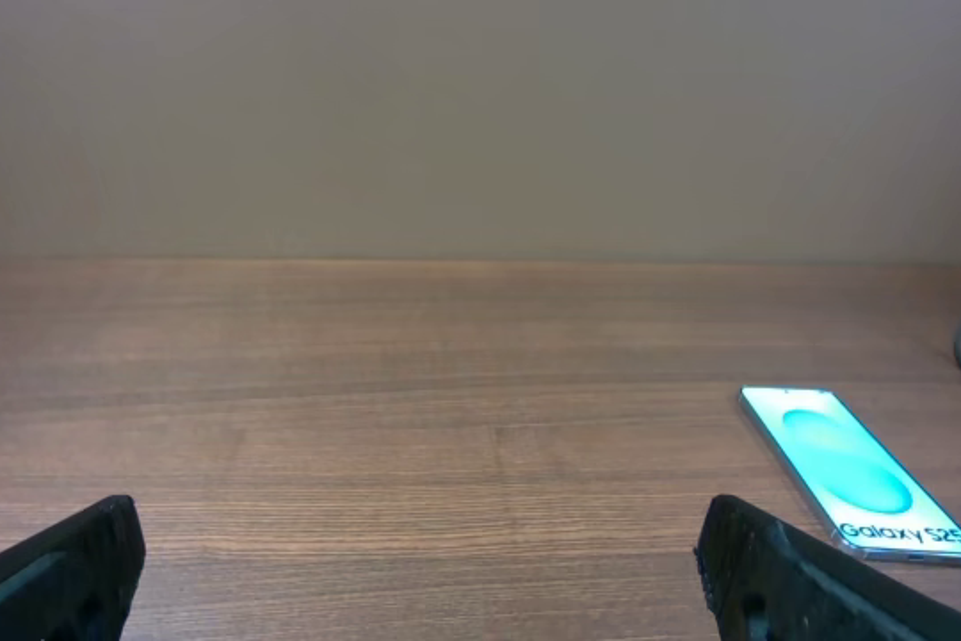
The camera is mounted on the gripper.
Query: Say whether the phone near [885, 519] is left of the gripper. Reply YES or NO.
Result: NO
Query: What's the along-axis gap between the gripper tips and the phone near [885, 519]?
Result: 0.169 metres in the pointing direction.
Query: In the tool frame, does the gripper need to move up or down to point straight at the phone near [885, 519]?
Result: You'd move down.
